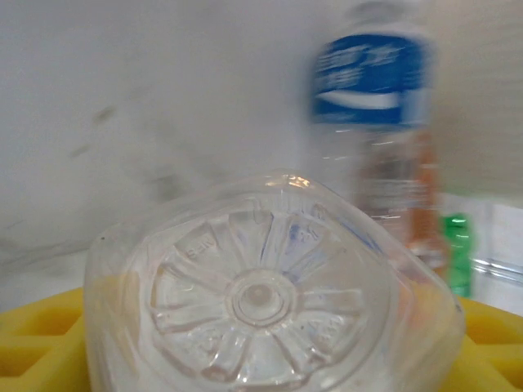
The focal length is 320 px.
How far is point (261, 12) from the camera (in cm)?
16.9
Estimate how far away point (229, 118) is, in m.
0.17
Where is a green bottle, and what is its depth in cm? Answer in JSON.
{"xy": [456, 224], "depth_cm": 33.5}
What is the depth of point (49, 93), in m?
0.11
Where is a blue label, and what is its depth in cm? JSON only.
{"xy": [371, 81], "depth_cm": 16.6}
